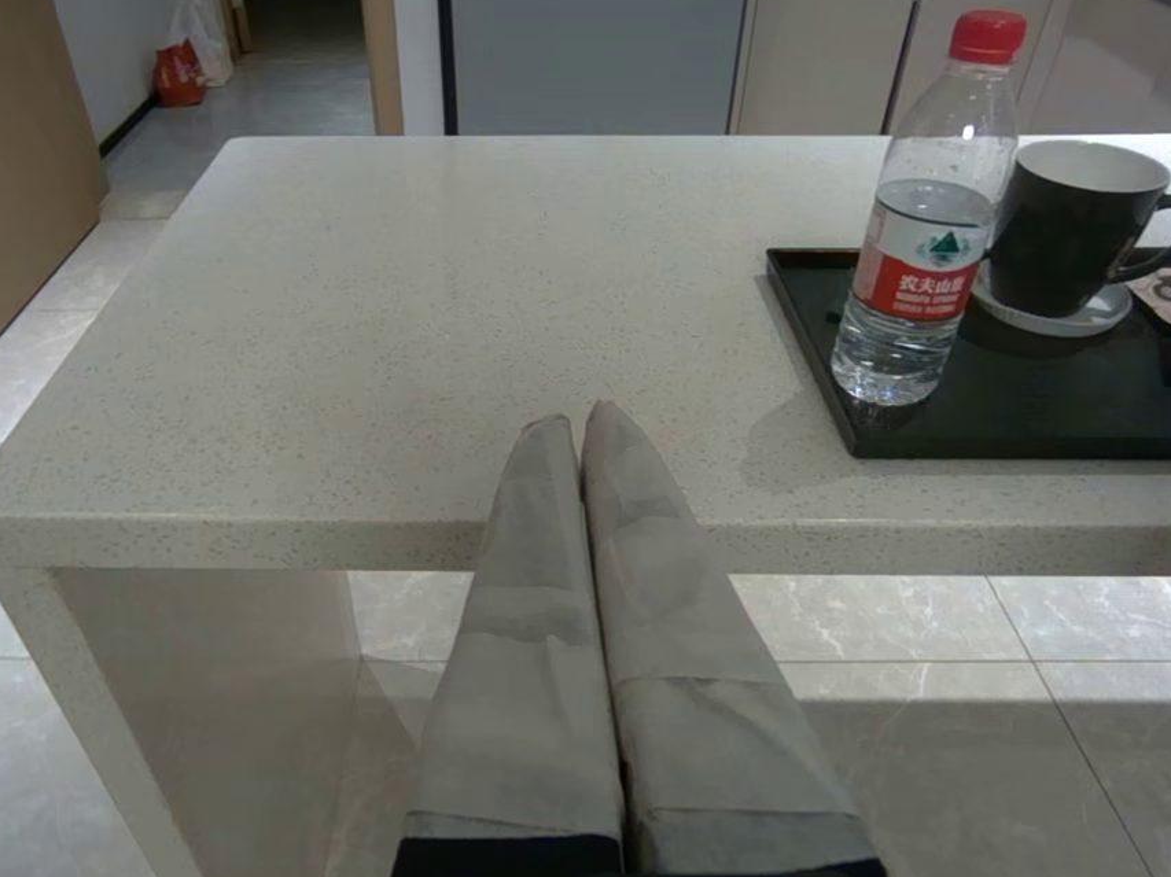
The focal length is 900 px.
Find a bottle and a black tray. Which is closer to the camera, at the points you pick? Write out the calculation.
Bottle: at (949, 157), depth ≈ 45.2 cm
Black tray: at (1039, 397), depth ≈ 55.9 cm
Compare the depths: 45.2 < 55.9
Answer: bottle
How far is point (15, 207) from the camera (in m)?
2.457
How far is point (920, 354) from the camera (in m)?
0.520
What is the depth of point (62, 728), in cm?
140.0
